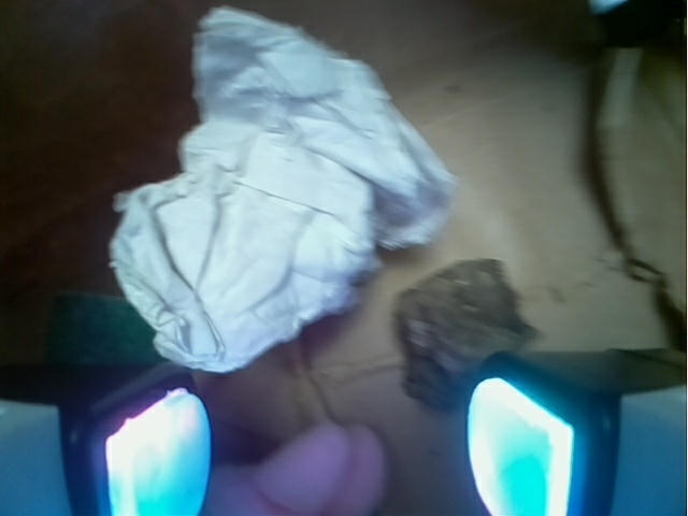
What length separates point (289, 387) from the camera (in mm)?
96

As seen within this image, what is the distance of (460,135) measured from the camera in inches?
4.34

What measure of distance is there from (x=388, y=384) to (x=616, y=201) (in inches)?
3.55

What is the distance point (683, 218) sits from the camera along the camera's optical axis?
105 millimetres

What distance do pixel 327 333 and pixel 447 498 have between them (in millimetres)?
54

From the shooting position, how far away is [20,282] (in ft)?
0.327

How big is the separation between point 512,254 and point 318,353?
0.063 meters

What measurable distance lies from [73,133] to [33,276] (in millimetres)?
47

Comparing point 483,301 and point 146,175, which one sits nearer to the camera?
point 483,301

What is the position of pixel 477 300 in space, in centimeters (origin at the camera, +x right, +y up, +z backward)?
(3.4, -0.8, -7.9)

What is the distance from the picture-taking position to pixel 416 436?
0.307 ft

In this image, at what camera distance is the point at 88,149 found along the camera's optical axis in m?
0.089

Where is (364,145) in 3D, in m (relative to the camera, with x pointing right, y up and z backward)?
(0.007, 0.020, -0.061)

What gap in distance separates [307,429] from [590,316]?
8.7cm

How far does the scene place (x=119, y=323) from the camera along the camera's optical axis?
76 millimetres

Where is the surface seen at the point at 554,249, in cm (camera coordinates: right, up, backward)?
(6.8, 0.4, -10.3)

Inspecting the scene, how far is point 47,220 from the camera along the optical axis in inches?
3.80

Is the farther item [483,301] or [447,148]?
[447,148]

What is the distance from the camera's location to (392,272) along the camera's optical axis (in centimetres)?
10.2

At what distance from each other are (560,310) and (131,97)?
129mm

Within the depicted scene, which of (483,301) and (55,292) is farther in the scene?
(55,292)
